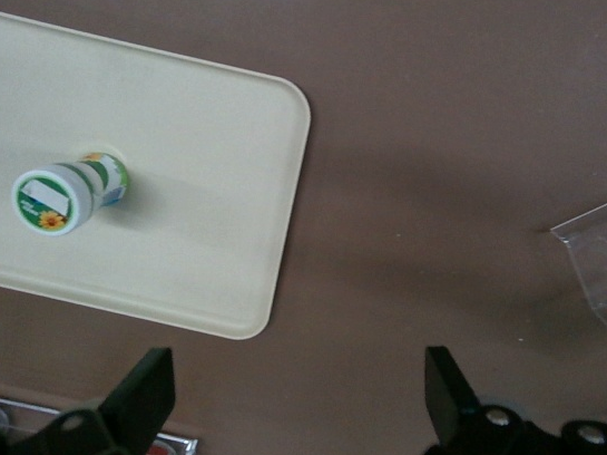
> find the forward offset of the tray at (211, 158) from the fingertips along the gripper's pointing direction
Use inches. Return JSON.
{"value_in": 10.0}
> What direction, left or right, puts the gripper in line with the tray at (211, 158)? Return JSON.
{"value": "left"}
